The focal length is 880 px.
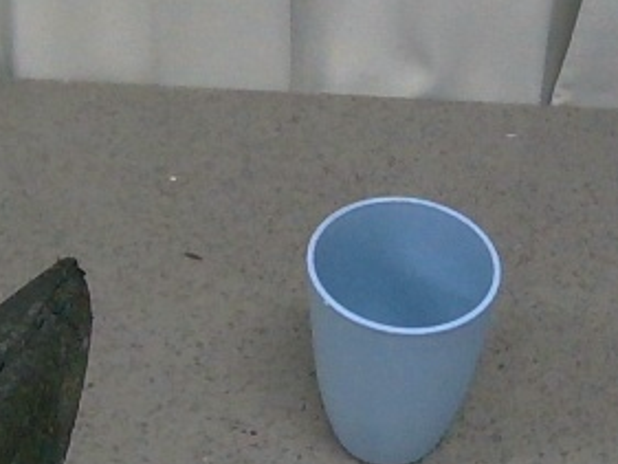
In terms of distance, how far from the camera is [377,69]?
0.652 m

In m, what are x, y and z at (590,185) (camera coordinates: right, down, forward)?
(0.189, -0.031, 0.578)

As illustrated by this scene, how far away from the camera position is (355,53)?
64.6cm

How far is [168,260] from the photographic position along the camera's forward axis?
1.704 feet

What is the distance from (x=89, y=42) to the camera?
2.155ft

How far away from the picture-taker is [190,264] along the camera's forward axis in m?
0.516

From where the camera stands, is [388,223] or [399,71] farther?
[399,71]

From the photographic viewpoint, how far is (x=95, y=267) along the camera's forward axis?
1.688 ft

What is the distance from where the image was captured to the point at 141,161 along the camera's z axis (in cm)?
59.2

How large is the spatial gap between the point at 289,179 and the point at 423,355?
257mm

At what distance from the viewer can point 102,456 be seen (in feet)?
1.372

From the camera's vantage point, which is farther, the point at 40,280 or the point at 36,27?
the point at 36,27

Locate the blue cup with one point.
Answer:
[403, 328]

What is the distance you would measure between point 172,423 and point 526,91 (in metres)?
0.369

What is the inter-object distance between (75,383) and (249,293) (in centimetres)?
40.0

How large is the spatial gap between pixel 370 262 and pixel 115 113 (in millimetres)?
302

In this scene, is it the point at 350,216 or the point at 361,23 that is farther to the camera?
the point at 361,23

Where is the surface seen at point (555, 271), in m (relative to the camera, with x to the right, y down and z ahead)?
(0.146, 0.023, 0.516)
